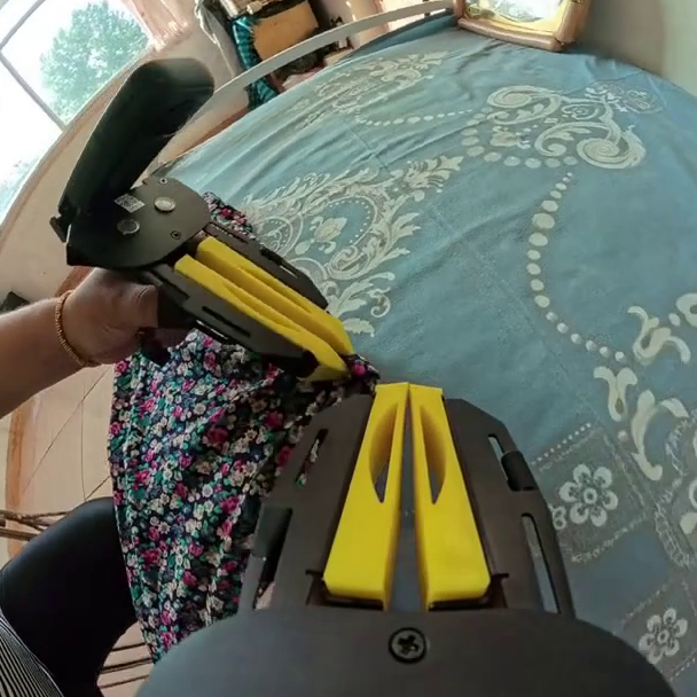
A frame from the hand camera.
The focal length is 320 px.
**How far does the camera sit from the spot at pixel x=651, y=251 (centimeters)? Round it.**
17 centimeters.

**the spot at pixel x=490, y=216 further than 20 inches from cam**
No.

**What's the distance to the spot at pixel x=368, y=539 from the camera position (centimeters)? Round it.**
6 centimeters.

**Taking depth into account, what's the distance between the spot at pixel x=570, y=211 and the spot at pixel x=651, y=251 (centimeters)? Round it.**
8 centimeters.

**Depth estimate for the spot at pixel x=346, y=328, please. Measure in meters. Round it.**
0.25 meters.

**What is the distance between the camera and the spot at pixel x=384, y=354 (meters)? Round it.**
0.23 meters.

